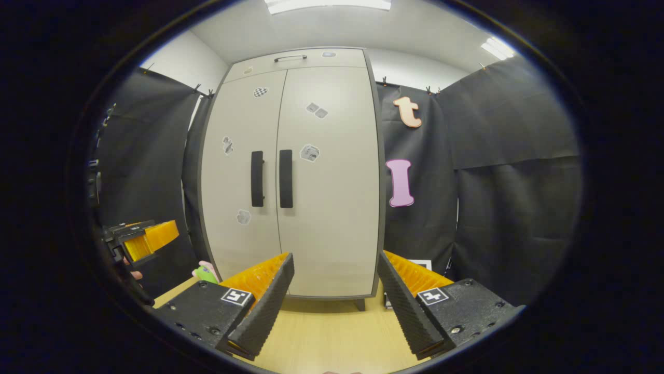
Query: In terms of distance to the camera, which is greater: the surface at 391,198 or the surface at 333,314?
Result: surface at 391,198
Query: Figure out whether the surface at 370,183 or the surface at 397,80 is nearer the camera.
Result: surface at 370,183
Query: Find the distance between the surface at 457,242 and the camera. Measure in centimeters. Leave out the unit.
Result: 81.2
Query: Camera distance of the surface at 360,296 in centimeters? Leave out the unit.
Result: 43.4
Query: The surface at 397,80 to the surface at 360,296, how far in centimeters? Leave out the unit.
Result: 160.0
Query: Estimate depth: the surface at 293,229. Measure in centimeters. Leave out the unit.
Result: 40.0
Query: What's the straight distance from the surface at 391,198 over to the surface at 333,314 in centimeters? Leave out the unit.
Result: 75.0
